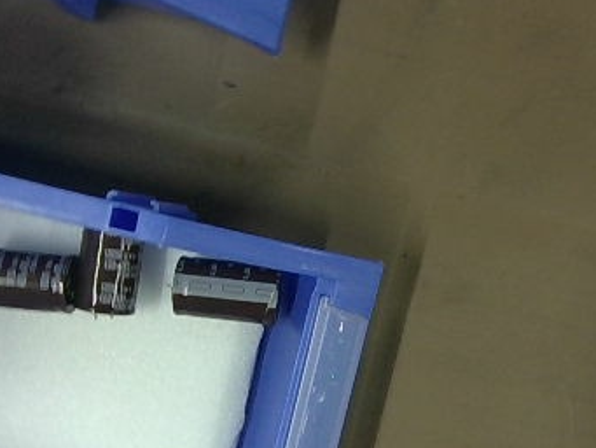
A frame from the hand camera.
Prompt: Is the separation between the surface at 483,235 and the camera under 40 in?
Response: Yes

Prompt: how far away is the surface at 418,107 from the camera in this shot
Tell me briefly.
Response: About 17.5 in from the camera.

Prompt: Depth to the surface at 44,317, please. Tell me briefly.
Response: The depth is 16.6 in.

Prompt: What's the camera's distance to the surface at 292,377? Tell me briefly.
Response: Roughly 14.9 in.

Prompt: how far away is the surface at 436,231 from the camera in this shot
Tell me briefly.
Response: The depth is 17.5 in.

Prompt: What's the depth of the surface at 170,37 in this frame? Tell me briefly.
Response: It's about 17.7 in away.

